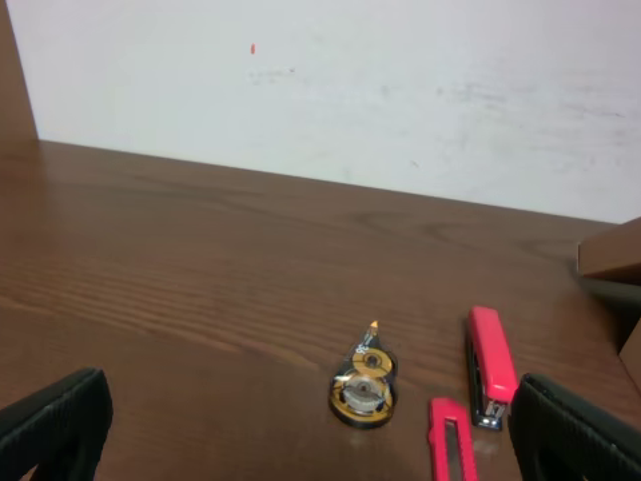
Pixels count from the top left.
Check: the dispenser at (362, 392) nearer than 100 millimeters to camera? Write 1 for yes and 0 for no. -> 0
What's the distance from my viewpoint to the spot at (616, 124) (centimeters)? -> 54.0 centimeters.
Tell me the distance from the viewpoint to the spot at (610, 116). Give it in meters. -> 0.536 meters.
